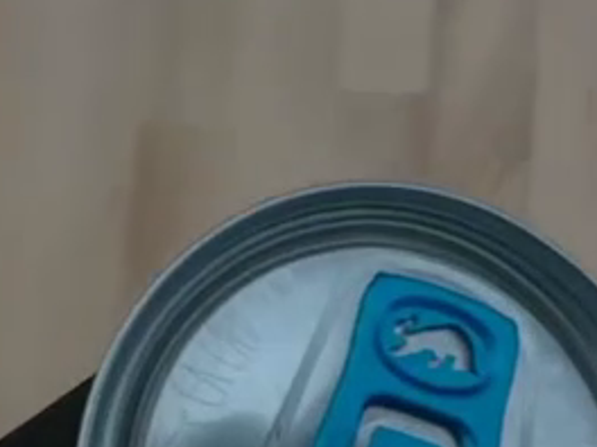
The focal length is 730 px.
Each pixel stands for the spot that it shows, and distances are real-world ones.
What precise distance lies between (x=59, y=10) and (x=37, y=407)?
0.645 feet

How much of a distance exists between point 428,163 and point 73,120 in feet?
0.57

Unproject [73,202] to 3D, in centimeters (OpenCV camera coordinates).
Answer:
(-11.0, -1.0, 35.5)

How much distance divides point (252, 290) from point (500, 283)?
0.081 ft

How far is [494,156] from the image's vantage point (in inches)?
13.97

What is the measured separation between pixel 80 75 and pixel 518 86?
21.2 centimetres

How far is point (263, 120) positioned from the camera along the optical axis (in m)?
0.36

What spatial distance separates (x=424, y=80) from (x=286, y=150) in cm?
7.4

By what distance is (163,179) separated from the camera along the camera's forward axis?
0.36m

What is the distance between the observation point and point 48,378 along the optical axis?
1.132 feet

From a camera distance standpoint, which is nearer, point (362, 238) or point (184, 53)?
point (362, 238)

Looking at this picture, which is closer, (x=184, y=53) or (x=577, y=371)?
(x=577, y=371)

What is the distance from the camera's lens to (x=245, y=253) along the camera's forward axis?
70mm

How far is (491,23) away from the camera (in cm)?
36.2

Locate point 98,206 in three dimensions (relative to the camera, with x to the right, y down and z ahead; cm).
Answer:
(-9.8, -0.8, 35.5)

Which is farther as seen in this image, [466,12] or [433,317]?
[466,12]

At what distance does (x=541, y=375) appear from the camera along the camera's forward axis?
0.07 metres

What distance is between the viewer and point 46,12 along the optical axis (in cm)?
36.6

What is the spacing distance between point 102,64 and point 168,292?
319mm

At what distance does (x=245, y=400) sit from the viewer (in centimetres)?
6.4

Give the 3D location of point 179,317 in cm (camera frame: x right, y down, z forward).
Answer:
(-1.1, 0.9, 6.7)
